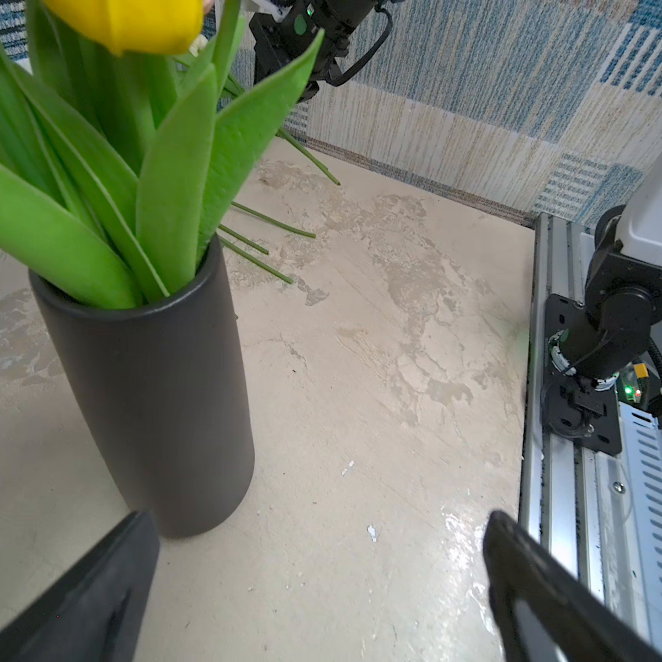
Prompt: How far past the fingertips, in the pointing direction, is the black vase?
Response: 59 mm

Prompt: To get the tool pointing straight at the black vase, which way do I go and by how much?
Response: left 61 mm, then up 11 mm

